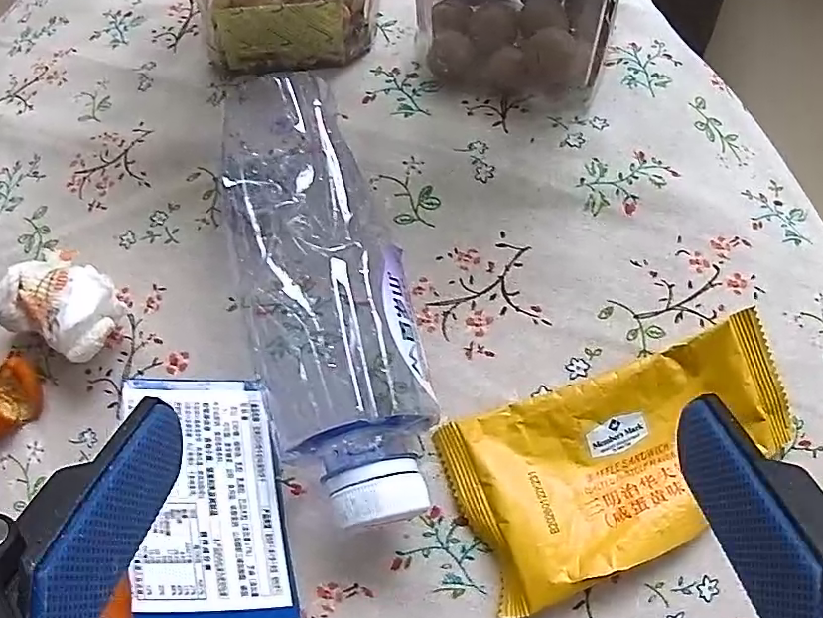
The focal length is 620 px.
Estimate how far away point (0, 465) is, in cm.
21.0
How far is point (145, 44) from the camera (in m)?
0.33
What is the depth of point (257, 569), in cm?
17.6
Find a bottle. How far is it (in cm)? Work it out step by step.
Position in the image: (320, 278)
Edges: (246, 318), (403, 279)
Size in pixels = sqrt((403 - 246)^2 + (318 - 279)^2) = 162 px
Real size: about 5.7 cm
Distance from the camera = focal length * real size / size in pixels = 620 * 5.7 / 162 = 21.8 cm
